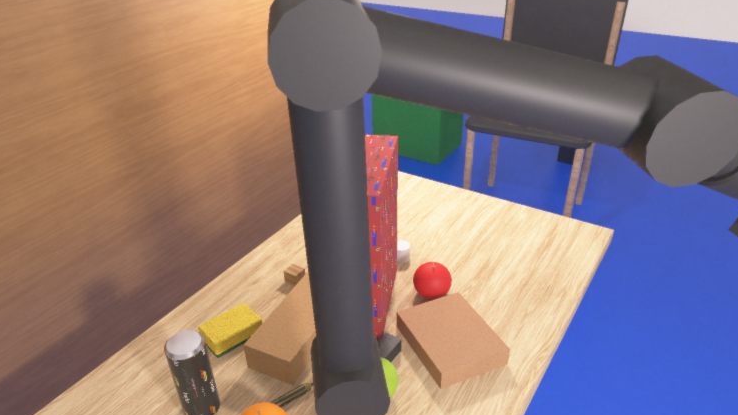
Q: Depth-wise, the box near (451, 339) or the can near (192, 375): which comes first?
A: The can.
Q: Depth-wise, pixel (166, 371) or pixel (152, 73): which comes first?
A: Pixel (166, 371).
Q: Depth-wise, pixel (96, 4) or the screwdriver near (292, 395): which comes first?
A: The screwdriver near (292, 395).
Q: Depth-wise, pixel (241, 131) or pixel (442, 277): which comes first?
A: Pixel (442, 277).
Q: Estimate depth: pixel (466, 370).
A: About 832 mm.
